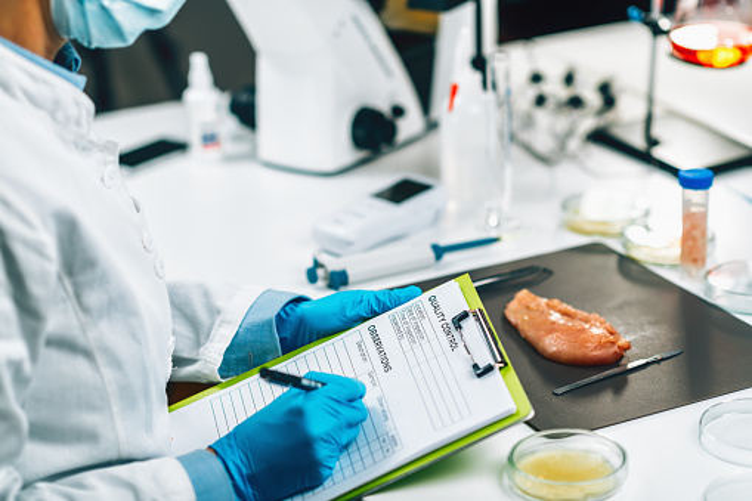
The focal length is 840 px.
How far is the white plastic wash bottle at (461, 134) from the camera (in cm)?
152.4
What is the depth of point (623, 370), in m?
1.02
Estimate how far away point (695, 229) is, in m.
1.23
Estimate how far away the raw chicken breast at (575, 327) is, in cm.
108.2
